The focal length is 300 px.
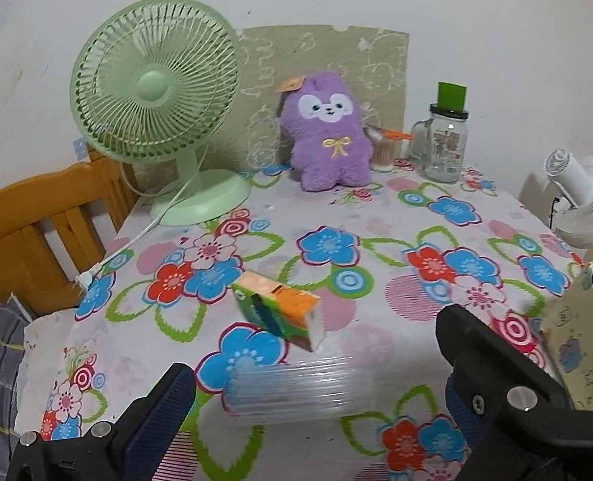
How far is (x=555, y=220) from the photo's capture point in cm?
59.2

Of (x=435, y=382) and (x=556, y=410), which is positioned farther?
(x=435, y=382)

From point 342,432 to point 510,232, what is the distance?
0.38 m

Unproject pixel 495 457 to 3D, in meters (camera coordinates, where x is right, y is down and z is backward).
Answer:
(0.034, 0.037, -0.033)

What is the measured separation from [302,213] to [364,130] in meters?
0.25

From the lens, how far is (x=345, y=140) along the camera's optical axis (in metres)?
0.46

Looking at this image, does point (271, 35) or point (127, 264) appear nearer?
point (127, 264)

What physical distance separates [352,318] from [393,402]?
0.295 ft

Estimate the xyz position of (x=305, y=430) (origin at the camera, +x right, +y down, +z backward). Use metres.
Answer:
(0.005, 0.134, -0.182)

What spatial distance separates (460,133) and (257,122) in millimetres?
372

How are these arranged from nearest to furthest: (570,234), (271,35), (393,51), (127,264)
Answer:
(127,264)
(271,35)
(393,51)
(570,234)

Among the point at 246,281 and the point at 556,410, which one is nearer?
the point at 556,410

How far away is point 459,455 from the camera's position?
0.486ft

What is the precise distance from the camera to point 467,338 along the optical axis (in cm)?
7.0

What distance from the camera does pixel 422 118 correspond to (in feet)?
1.90

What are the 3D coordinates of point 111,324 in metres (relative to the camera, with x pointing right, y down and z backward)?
(-0.205, 0.084, -0.276)

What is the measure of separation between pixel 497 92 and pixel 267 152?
563 mm

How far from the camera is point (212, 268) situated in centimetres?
34.1

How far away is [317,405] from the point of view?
0.652 ft

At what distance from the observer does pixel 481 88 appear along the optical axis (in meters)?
0.54

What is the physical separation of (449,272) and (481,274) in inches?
1.64

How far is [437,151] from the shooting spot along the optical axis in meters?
0.48

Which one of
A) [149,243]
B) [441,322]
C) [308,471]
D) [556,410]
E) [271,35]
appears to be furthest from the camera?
[271,35]
